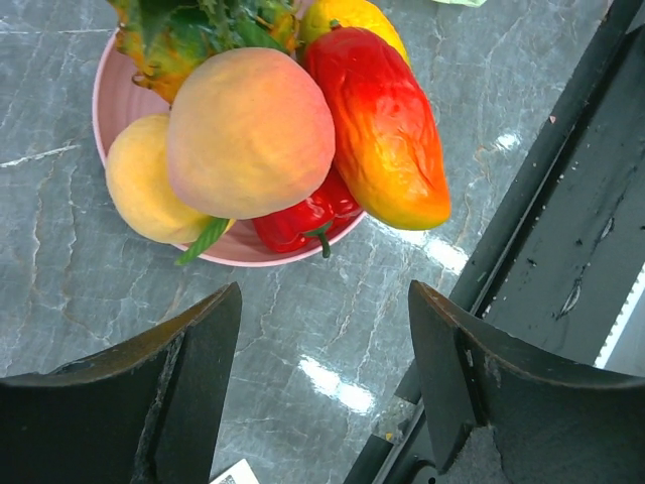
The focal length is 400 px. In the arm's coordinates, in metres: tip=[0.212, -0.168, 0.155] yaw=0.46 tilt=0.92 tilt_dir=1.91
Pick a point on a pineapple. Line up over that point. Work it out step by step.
Pineapple: pixel (196, 22)
Spot straight below the gripper: (294, 274)
Offset right in the picture ≈ -0.054 m
Offset up in the picture ≈ 0.121 m
Picture right, in the arm's axes = (cos(yaw), sin(yaw)) = (cos(0.46), sin(0.46)) = (0.896, 0.444)
Picture up, in the arm's axes = (-sin(yaw), cos(yaw)) = (-0.444, 0.896)
Move = offset right × picture right + offset up × picture up = -0.054 × (0.896, 0.444) + 0.121 × (-0.444, 0.896) = (-0.102, 0.084) m
Goal = tip + move = (0.212, -0.168) + (-0.102, 0.084) = (0.110, -0.084) m
Length of the move = √((-0.102)² + 0.084²) = 0.132 m
Lined up to begin with (within 0.02 m)? 0.132 ≥ 0.02, so no
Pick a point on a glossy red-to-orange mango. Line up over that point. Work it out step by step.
Glossy red-to-orange mango: pixel (388, 160)
Spot straight below the gripper: (294, 274)
Offset right in the picture ≈ 0.036 m
Offset up in the picture ≈ 0.060 m
Picture right, in the arm's axes = (cos(yaw), sin(yaw)) = (cos(0.46), sin(0.46)) = (0.896, 0.444)
Picture up, in the arm's axes = (-sin(yaw), cos(yaw)) = (-0.444, 0.896)
Move = offset right × picture right + offset up × picture up = 0.036 × (0.896, 0.444) + 0.060 × (-0.444, 0.896) = (0.006, 0.070) m
Goal = tip + move = (0.212, -0.168) + (0.006, 0.070) = (0.218, -0.098) m
Length of the move = √(0.006² + 0.070²) = 0.070 m
Lined up to begin with (within 0.02 m)? 0.070 ≥ 0.02, so no
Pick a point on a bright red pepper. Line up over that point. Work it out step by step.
Bright red pepper: pixel (285, 231)
Spot straight below the gripper: (294, 274)
Offset right in the picture ≈ -0.010 m
Offset up in the picture ≈ 0.029 m
Picture right, in the arm's axes = (cos(yaw), sin(yaw)) = (cos(0.46), sin(0.46)) = (0.896, 0.444)
Picture up, in the arm's axes = (-sin(yaw), cos(yaw)) = (-0.444, 0.896)
Move = offset right × picture right + offset up × picture up = -0.010 × (0.896, 0.444) + 0.029 × (-0.444, 0.896) = (-0.022, 0.022) m
Goal = tip + move = (0.212, -0.168) + (-0.022, 0.022) = (0.190, -0.146) m
Length of the move = √((-0.022)² + 0.022²) = 0.031 m
Lined up to begin with (within 0.02 m)? 0.031 ≥ 0.02, so no
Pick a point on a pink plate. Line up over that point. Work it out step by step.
Pink plate: pixel (119, 103)
Spot straight below the gripper: (294, 274)
Offset right in the picture ≈ -0.117 m
Offset up in the picture ≈ 0.115 m
Picture right, in the arm's axes = (cos(yaw), sin(yaw)) = (cos(0.46), sin(0.46)) = (0.896, 0.444)
Picture up, in the arm's axes = (-sin(yaw), cos(yaw)) = (-0.444, 0.896)
Move = offset right × picture right + offset up × picture up = -0.117 × (0.896, 0.444) + 0.115 × (-0.444, 0.896) = (-0.156, 0.051) m
Goal = tip + move = (0.212, -0.168) + (-0.156, 0.051) = (0.056, -0.117) m
Length of the move = √((-0.156)² + 0.051²) = 0.164 m
Lined up to begin with (within 0.02 m)? 0.164 ≥ 0.02, so no
